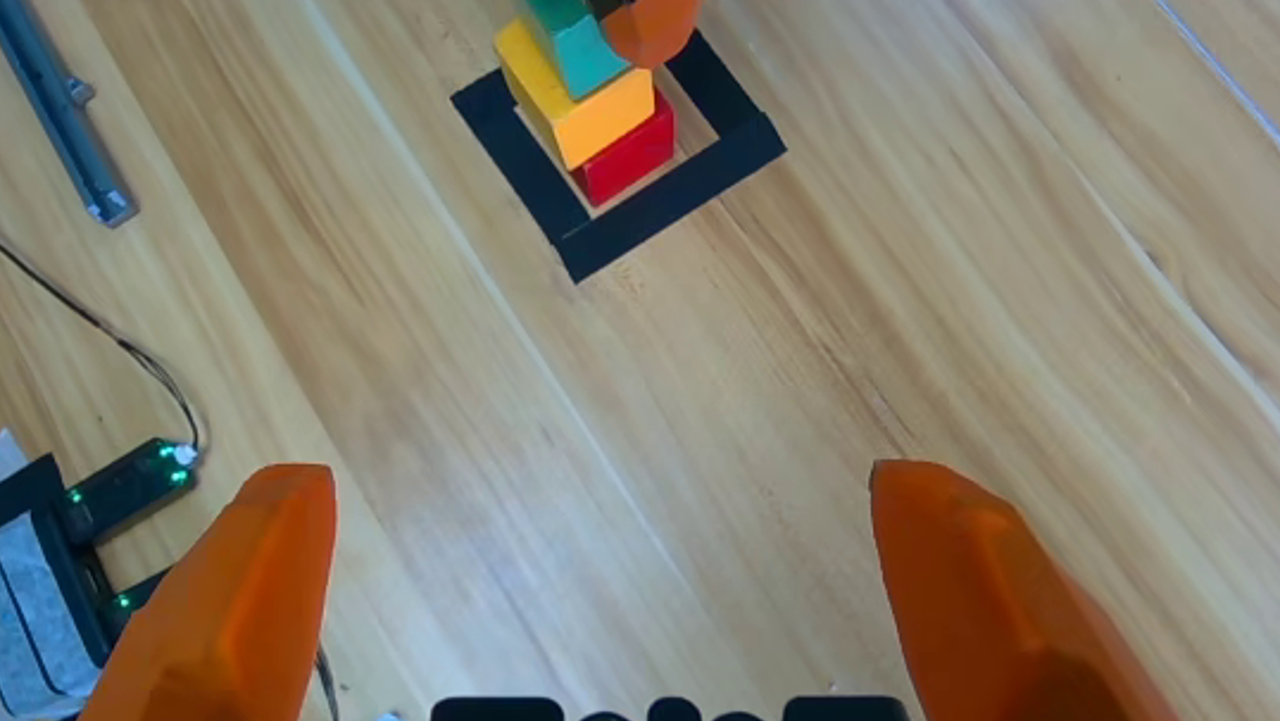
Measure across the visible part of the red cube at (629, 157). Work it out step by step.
Physical size ≈ 4.8 cm
Endpoints: (588, 201), (674, 112)
Size in pixels = √((674 − 588)² + (201 − 112)²) = 124 px
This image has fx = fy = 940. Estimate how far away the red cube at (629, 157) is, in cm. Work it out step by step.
Distance = focal length × physical size ÷ size in pixels = 940 × 4.8 ÷ 124 = 36.4 cm
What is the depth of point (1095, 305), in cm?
35.5
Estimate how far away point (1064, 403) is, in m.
0.351
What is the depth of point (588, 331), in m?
0.378
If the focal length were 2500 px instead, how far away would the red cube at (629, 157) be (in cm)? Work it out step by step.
Distance = focal length × physical size ÷ size in pixels = 2500 × 4.8 ÷ 124 = 96.8 cm
